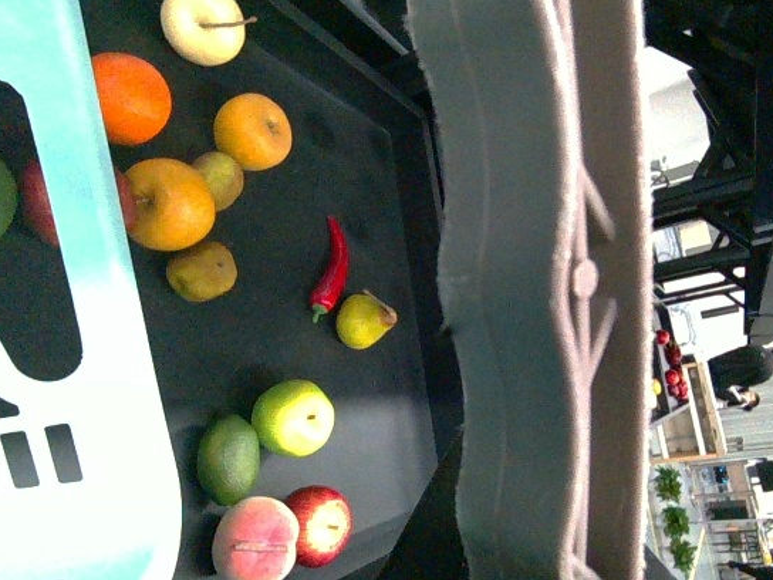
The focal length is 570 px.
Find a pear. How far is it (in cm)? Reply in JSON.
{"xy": [364, 321], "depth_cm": 74.2}
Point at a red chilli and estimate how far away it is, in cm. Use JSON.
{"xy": [337, 273], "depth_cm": 75.0}
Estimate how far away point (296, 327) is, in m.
0.69
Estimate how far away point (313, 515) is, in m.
0.58
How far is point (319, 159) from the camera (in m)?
0.80
